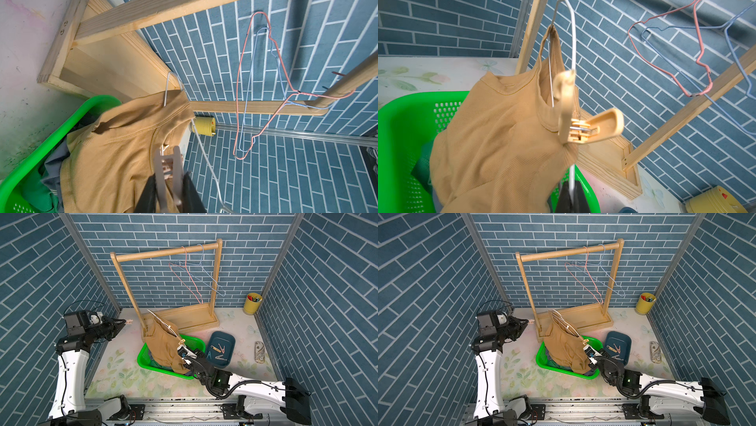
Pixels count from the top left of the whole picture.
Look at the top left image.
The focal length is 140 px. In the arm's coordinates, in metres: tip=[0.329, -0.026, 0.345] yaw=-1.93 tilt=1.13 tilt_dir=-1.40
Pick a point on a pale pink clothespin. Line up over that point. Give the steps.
Pale pink clothespin: pixel (167, 169)
Where the gripper would land: (6, 128)
Offset right in the picture ≈ -0.007 m (measured parallel to the ground, though from here the point appears right of the landing spot)
Offset up in the picture ≈ 0.008 m (measured parallel to the ground, though from here the point appears below the landing spot)
Picture right, in the arm's axes = (cos(yaw), sin(yaw)) = (cos(-1.93), sin(-1.93)) = (-0.352, -0.936)
Picture up, in the arm's axes = (-sin(yaw), cos(yaw)) = (0.936, -0.352)
Move = offset right · picture right + offset up · picture up = -0.007 · (-0.352, -0.936) + 0.008 · (0.936, -0.352) = (0.010, 0.004) m
New position = tip + move = (0.329, -0.026) + (0.010, 0.004) = (0.339, -0.022) m
Distance to move = √(0.010² + 0.004²) = 0.011 m
Lined up before the move (within 0.02 m)? 0.011 < 0.02, so yes
